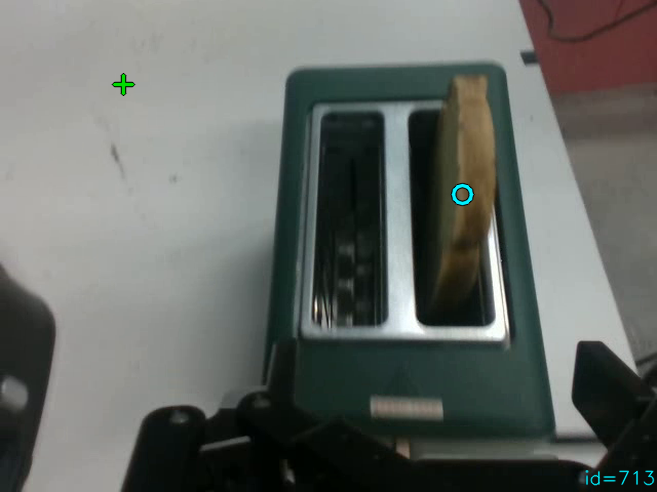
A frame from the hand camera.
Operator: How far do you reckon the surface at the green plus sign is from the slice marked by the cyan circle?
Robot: around 43 centimetres
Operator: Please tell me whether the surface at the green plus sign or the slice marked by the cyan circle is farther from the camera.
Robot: the surface at the green plus sign
